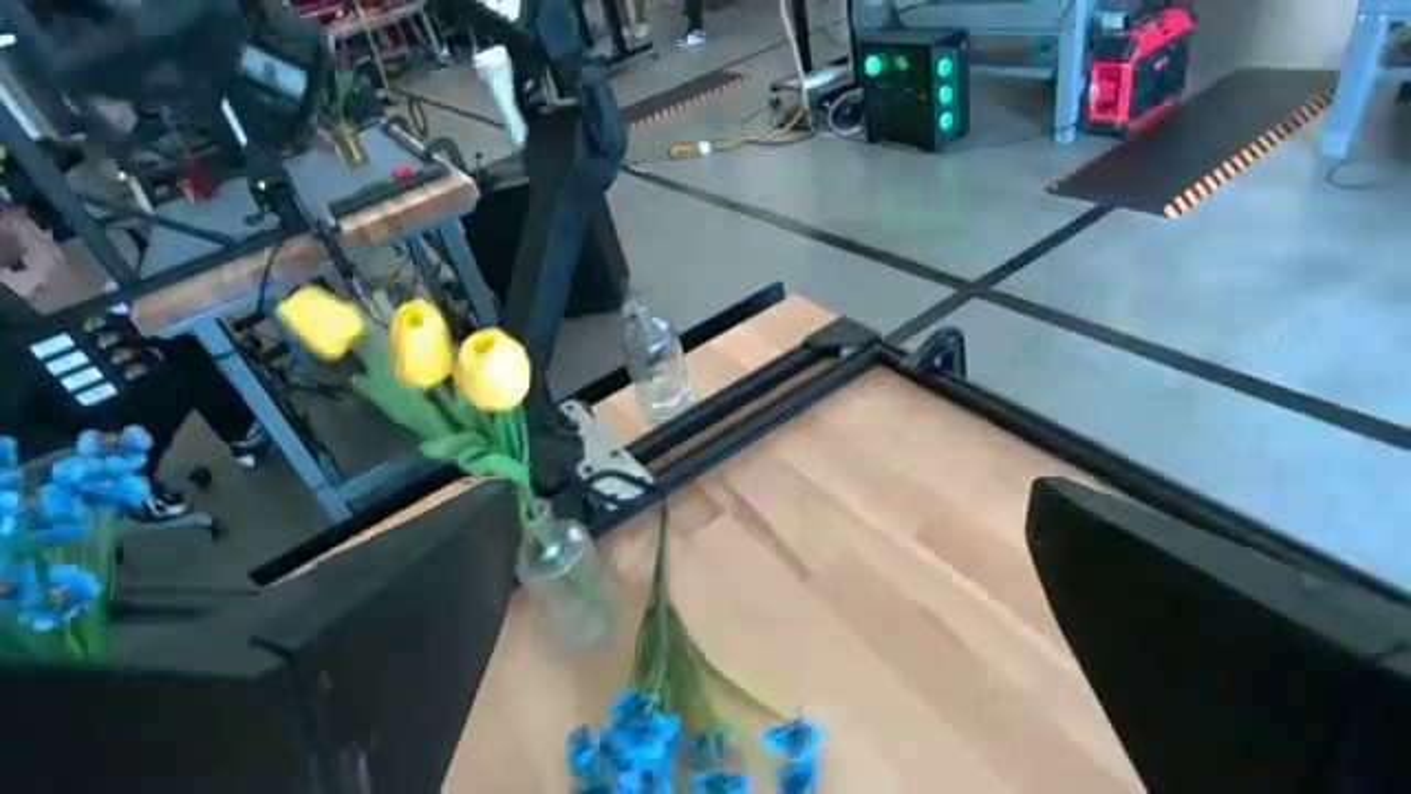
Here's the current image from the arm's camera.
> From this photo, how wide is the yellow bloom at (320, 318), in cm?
about 5.0 cm
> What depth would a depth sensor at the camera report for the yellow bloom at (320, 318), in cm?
about 43.9 cm
